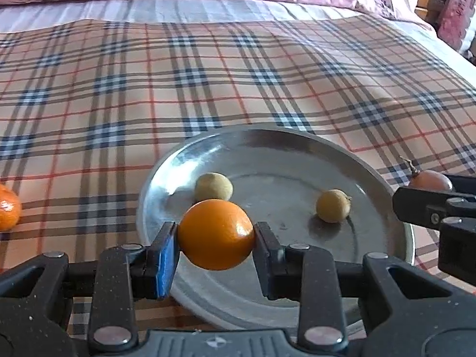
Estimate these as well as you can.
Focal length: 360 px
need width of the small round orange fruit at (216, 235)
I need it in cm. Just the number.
3.0
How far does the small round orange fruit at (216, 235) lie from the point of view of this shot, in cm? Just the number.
13.7
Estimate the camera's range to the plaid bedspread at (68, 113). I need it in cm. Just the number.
38.5
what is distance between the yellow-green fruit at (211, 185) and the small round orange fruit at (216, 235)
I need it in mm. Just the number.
146
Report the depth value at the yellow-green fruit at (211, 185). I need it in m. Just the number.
0.283
